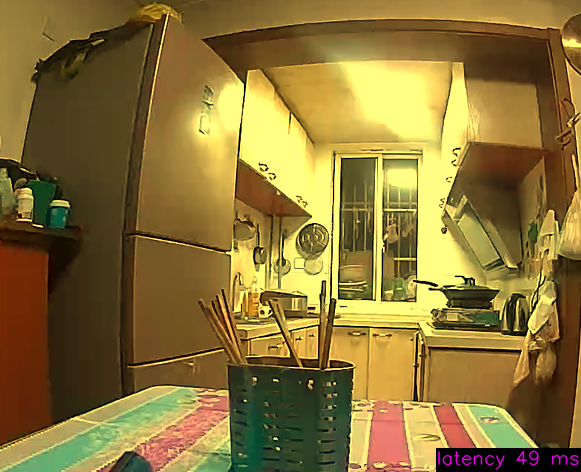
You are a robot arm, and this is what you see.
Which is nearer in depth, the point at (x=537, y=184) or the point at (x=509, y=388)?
It looks like the point at (x=509, y=388) is nearer.
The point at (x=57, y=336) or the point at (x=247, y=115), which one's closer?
The point at (x=57, y=336) is in front.
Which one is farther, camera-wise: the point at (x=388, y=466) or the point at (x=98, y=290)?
I think the point at (x=98, y=290).
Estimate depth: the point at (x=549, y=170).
Estimated at 1.72 metres.
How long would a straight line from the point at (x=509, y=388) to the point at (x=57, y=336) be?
It's about 1.75 metres.
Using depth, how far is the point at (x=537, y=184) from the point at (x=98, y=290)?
Estimated: 1.99 metres.
